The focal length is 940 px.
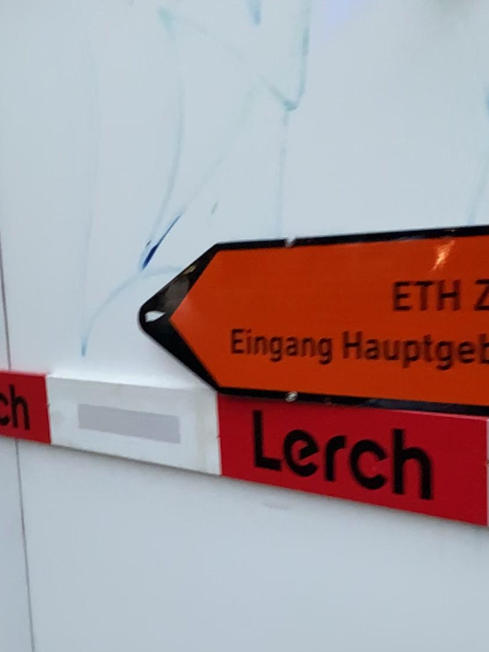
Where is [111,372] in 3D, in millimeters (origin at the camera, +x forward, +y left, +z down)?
(1795, 255, 90)

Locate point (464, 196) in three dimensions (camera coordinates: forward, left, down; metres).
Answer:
(1.24, -0.28, -0.17)

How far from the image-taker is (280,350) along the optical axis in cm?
145

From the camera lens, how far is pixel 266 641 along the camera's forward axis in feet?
5.17

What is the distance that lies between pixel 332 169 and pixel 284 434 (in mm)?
409

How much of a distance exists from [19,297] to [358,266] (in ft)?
2.96

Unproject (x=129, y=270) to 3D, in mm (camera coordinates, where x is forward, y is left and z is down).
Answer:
(1733, 211, -100)

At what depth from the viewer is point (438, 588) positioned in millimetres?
1304

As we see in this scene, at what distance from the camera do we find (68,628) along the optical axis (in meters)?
2.00

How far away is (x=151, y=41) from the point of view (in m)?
1.64

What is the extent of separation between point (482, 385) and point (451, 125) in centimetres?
34

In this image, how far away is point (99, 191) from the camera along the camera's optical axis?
1773mm

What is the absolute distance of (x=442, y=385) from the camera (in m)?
1.27

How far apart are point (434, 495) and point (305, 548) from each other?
271mm

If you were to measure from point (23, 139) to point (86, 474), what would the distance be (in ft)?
2.25

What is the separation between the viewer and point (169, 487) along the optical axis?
1.71 metres

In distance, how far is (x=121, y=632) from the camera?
1.87 m
